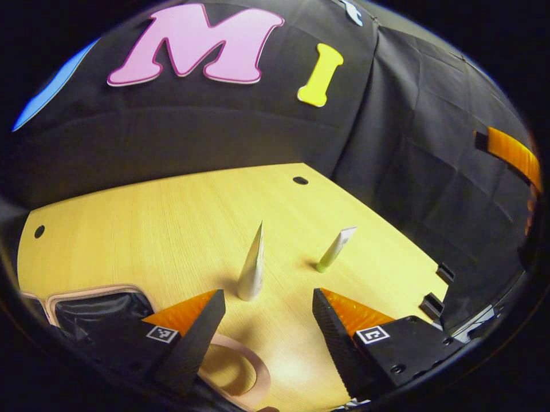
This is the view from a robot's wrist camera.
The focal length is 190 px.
What is the true 3D distance from pixel 133,128 to pixel 228,107 in centimetres? A rough figure will do.
23 centimeters
Locate a green cap and estimate the distance from the camera (centimetres).
322,267, 30 centimeters
Where in the image do you see a wooden table, and how far from the camera (in centimetres)?
144,228, 30 centimeters
the depth at pixel 402,212 in centimetres? A rough figure will do.
I'd estimate 64 centimeters.
